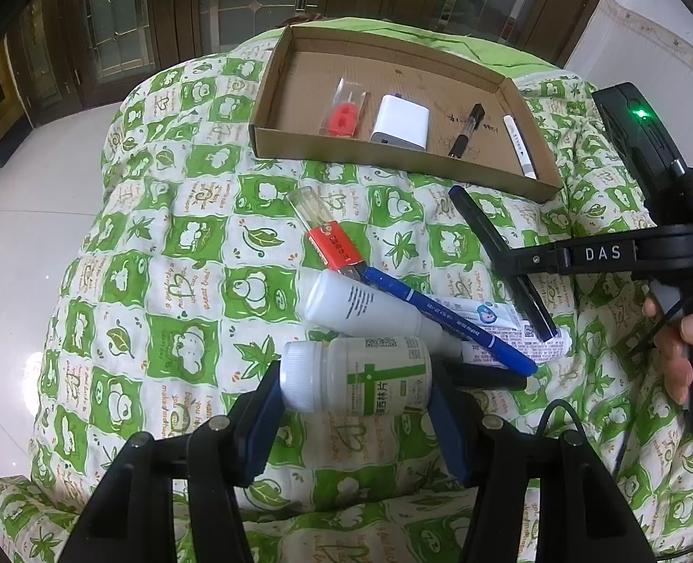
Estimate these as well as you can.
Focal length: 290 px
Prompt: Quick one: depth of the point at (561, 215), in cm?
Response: 23.7 cm or so.

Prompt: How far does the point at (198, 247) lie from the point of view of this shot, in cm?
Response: Around 16.6 cm.

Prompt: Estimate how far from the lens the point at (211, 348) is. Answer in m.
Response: About 0.143 m.

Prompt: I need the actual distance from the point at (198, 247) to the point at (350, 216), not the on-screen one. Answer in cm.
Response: I get 10.4 cm.

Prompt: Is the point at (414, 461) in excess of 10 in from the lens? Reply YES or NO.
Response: NO

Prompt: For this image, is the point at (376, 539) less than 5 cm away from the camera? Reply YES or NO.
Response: NO

